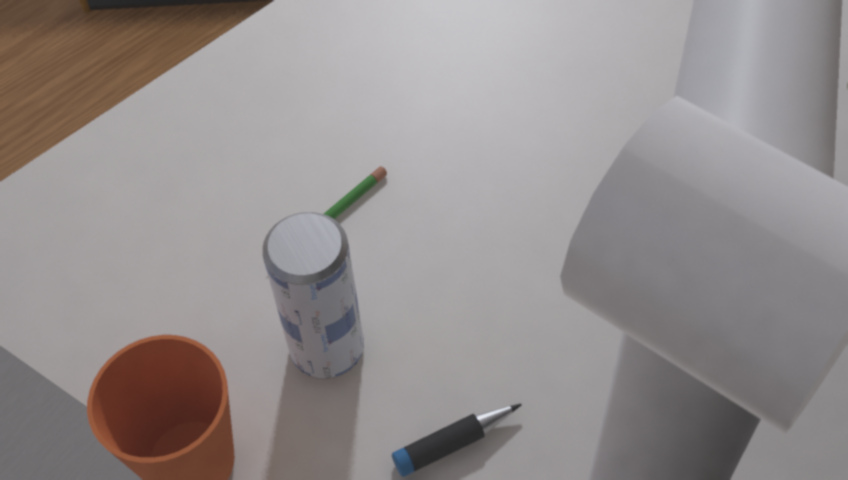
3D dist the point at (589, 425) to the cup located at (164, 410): 11.2 inches
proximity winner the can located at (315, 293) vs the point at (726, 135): the point at (726, 135)
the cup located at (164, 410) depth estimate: 29.7 inches
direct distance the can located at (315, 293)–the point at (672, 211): 16.8 inches
